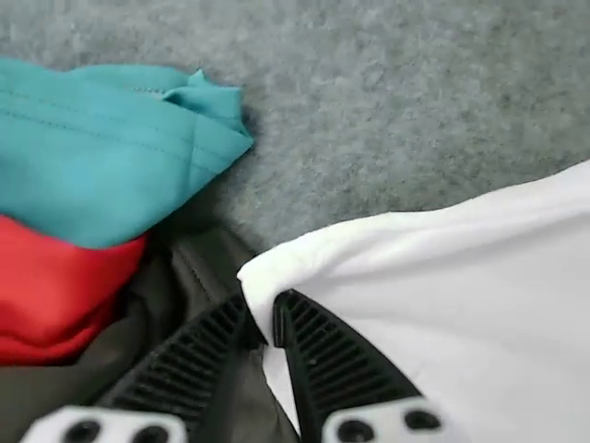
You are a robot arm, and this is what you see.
In camera coordinates, the white shirt at <442, 295> has a depth of 15.1 cm.
The camera depth at the red shirt at <55, 295> is 13.3 cm.
The distance of the teal shirt at <101, 148> from the white shirt at <442, 295> is about 13.0 cm.
Seen from the camera, the teal shirt at <101, 148> lies at a depth of 14.4 cm.
Between the dark shirt at <176, 305> and the red shirt at <55, 295>, the distance is 4.2 cm.
Relative to the camera, the dark shirt at <176, 305> sits at a depth of 16.0 cm.
The distance from the camera to the spot at <526, 293> is 14.9 cm.
The spot at <307, 299> and the spot at <296, 35> are 11.7 cm apart.
